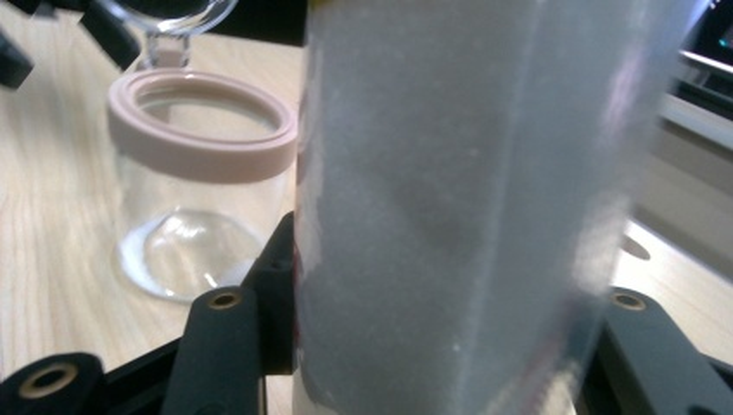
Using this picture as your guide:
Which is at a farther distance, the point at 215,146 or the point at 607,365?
the point at 215,146

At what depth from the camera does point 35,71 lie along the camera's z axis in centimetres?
31.6

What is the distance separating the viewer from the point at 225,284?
0.658 feet

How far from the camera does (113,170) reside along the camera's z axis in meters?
0.254

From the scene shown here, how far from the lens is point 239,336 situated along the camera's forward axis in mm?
63

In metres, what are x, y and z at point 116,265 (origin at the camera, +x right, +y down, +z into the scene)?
(-0.131, 0.031, 0.196)

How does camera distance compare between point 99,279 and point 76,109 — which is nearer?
point 99,279

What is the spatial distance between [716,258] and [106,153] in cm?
144.6

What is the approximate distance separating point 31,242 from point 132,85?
0.104 metres

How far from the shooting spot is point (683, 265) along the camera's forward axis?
42.4 cm

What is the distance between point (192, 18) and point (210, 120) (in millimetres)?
54

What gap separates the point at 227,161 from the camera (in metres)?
0.144

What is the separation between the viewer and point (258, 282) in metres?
0.077

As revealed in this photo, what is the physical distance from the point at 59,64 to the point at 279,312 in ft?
1.305

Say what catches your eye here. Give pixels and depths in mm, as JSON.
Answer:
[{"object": "jar", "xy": [201, 182], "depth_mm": 147}]

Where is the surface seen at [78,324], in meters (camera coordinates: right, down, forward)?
(-0.128, 0.052, 0.166)

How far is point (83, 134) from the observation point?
0.274 m
